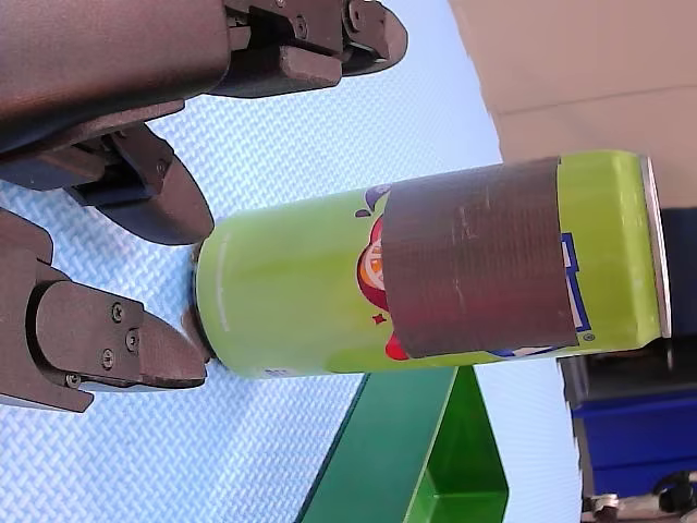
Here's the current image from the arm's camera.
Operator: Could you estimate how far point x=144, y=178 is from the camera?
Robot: approximately 15.6 centimeters
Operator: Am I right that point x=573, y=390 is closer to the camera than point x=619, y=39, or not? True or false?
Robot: false
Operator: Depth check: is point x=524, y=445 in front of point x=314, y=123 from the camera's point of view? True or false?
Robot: false
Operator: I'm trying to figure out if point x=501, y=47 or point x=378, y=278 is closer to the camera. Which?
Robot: point x=378, y=278
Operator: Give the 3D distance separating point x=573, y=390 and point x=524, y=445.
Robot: approximately 233.7 centimeters
